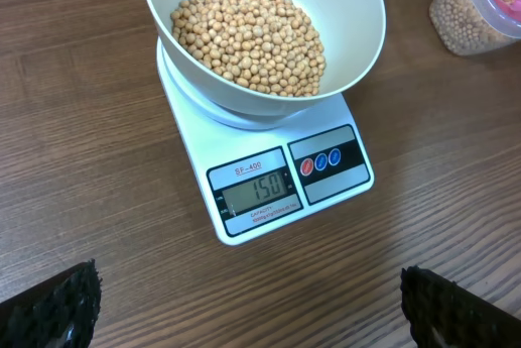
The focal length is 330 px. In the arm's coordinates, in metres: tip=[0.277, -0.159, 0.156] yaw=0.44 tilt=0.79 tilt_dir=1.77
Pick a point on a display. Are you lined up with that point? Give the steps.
Display: at (263, 188)
Where the gripper would land if lowered vertically: (205, 275)
Error right in the image ≈ 0.040 m
Error up in the image ≈ 0.067 m
Image right, in the arm's axes = (cos(yaw), sin(yaw)) = (cos(0.44), sin(0.44)) = (0.905, 0.426)
Image up, in the arm's axes = (-sin(yaw), cos(yaw)) = (-0.426, 0.905)
Move = error right × image right + error up × image up = 0.040 × (0.905, 0.426) + 0.067 × (-0.426, 0.905) = (0.008, 0.078) m
New position = tip + move = (0.277, -0.159) + (0.008, 0.078) = (0.285, -0.081) m
Length of the move = √(0.008² + 0.078²) = 0.078 m
Lined up (within 0.02 m)? 0.078 ≥ 0.02, so no
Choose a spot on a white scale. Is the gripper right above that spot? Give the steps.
White scale: at (281, 166)
Where the gripper would land if lowered vertically: (205, 275)
Error right in the image ≈ 0.056 m
Error up in the image ≈ 0.085 m
Image right, in the arm's axes = (cos(yaw), sin(yaw)) = (cos(0.44), sin(0.44)) = (0.905, 0.426)
Image up, in the arm's axes = (-sin(yaw), cos(yaw)) = (-0.426, 0.905)
Move = error right × image right + error up × image up = 0.056 × (0.905, 0.426) + 0.085 × (-0.426, 0.905) = (0.014, 0.101) m
New position = tip + move = (0.277, -0.159) + (0.014, 0.101) = (0.291, -0.058) m
Length of the move = √(0.014² + 0.101²) = 0.102 m
Lined up (within 0.02 m)? 0.102 ≥ 0.02, so no
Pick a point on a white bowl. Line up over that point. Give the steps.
White bowl: at (344, 9)
Where the gripper would land if lowered vertically: (205, 275)
Error right in the image ≈ 0.093 m
Error up in the image ≈ 0.205 m
Image right, in the arm's axes = (cos(yaw), sin(yaw)) = (cos(0.44), sin(0.44)) = (0.905, 0.426)
Image up, in the arm's axes = (-sin(yaw), cos(yaw)) = (-0.426, 0.905)
Move = error right × image right + error up × image up = 0.093 × (0.905, 0.426) + 0.205 × (-0.426, 0.905) = (-0.003, 0.225) m
New position = tip + move = (0.277, -0.159) + (-0.003, 0.225) = (0.274, 0.066) m
Length of the move = √((-0.003)² + 0.225²) = 0.225 m
Lined up already (within 0.02 m)? 0.225 ≥ 0.02, so no
